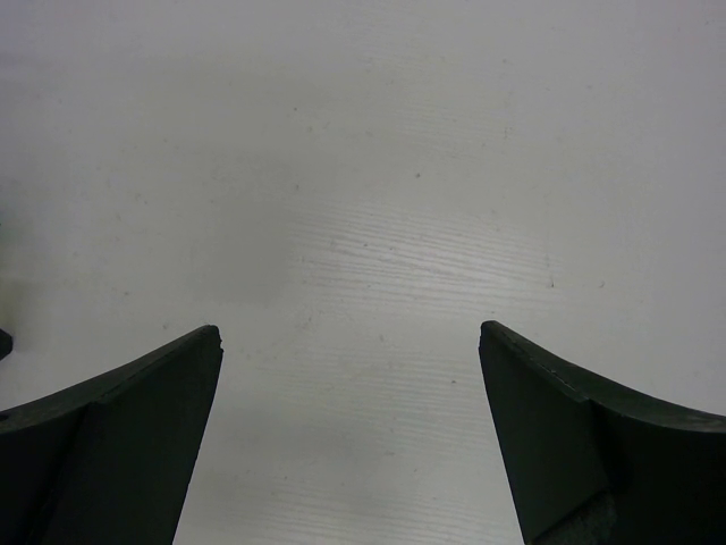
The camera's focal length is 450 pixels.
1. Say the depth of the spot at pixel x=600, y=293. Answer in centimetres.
32.1 centimetres.
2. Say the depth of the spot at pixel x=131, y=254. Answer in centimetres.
30.4 centimetres.
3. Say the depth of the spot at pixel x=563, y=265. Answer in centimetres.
32.3 centimetres.
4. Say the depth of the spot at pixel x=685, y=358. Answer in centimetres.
31.9 centimetres.
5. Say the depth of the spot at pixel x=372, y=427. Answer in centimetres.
29.8 centimetres.
